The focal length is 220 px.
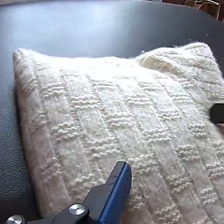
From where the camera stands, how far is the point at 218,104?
7.99 inches

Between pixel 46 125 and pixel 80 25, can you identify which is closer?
pixel 46 125

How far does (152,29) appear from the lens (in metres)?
0.465

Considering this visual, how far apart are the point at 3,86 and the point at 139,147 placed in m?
0.200

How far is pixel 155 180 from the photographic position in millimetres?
158

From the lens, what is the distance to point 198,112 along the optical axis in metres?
0.206

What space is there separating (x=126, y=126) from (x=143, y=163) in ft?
0.110

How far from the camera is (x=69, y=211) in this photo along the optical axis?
87mm

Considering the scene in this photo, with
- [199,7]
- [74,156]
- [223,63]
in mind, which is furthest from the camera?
[199,7]

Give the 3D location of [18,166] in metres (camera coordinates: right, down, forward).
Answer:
(-0.100, 0.054, 0.211)

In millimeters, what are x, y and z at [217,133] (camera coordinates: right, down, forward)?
(101, 21, 196)

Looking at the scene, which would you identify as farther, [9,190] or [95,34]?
[95,34]

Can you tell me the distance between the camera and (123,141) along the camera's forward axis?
169mm

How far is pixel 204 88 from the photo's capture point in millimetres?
227

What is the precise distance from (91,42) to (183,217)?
30.8cm

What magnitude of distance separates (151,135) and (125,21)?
1.140 feet

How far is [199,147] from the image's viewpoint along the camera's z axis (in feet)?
0.593

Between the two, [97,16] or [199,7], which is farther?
[199,7]

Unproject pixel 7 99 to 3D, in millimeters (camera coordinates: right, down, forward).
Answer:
(-133, -14, 256)

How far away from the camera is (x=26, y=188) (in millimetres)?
200

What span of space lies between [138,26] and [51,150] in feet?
1.235

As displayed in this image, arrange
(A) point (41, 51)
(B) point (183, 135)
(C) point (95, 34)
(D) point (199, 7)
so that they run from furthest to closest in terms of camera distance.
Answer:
(D) point (199, 7) → (C) point (95, 34) → (A) point (41, 51) → (B) point (183, 135)

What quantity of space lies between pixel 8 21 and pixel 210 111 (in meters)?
0.363
